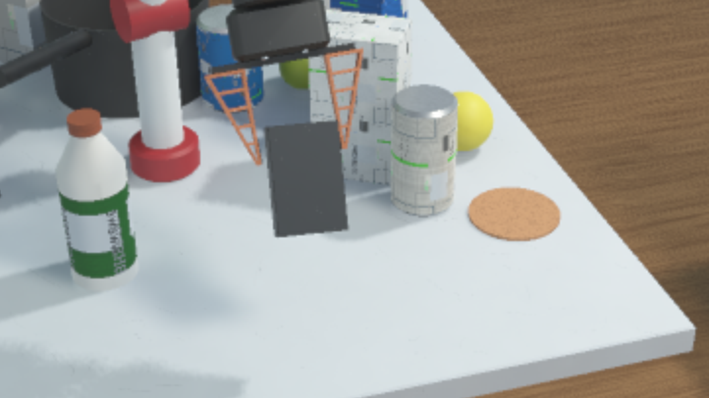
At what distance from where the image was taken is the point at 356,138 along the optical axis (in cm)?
128.4

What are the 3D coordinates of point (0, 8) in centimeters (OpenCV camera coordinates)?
(-44.0, -23.7, 150.7)

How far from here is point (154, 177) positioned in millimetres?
1306

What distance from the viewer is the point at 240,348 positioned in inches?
42.73

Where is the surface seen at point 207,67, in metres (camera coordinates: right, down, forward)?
(-0.171, -0.153, 1.413)

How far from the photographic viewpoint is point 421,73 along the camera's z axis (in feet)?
4.987

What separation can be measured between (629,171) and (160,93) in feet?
5.792

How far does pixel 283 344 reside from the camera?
1.089m

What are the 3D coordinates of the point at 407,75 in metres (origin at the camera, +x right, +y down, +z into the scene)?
(0.055, -0.130, 1.280)

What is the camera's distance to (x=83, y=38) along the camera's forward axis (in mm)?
1358

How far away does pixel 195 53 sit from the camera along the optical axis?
1439mm

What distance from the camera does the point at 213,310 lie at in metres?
1.129

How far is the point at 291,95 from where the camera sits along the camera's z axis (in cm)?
147.6
